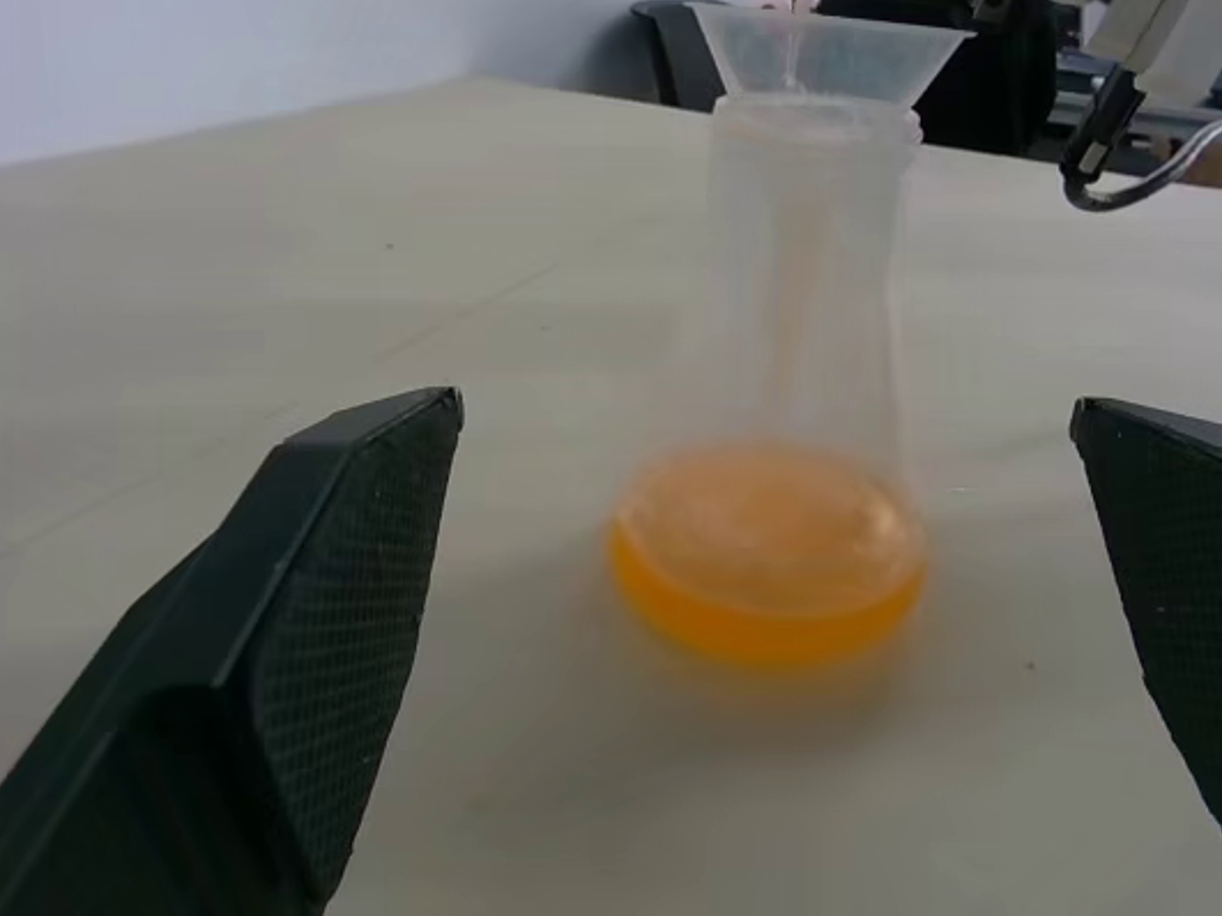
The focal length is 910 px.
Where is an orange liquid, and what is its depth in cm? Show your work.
Location: (749, 588)
Edge pixels: (611, 554), (923, 554)
Size in pixels = 923 − 611 = 312 px
Real size ≈ 9.2 cm
Distance = focal length × real size ÷ size in pixels = 910 × 9.2 ÷ 312 = 26.8 cm
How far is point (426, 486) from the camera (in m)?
0.091
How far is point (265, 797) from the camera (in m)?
0.061
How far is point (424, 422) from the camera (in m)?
0.091
